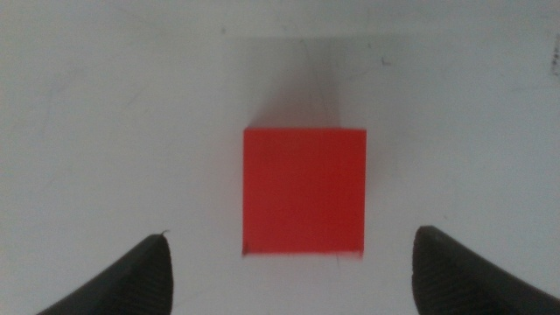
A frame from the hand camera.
the red cube at <304, 192> depth value (mm) = 150
breadth of the red cube at <304, 192> (mm) = 47
